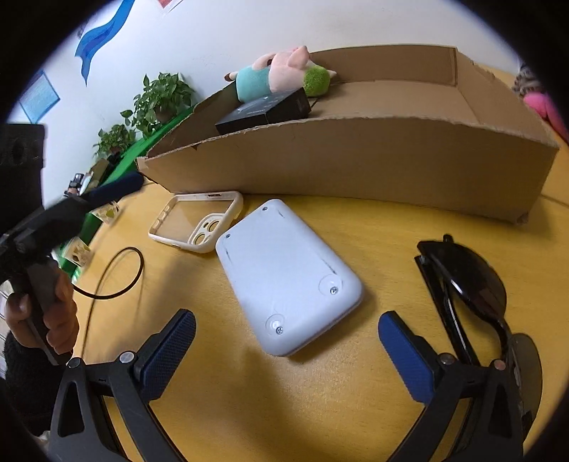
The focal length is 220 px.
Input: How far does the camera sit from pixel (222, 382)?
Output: Around 12.3 cm
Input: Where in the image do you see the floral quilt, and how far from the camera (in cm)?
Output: There isn't a floral quilt in this view.
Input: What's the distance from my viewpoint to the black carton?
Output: Around 22.3 cm
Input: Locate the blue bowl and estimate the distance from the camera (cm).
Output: The camera can't see the blue bowl from here.
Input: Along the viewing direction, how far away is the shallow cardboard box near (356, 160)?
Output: Around 12.6 cm
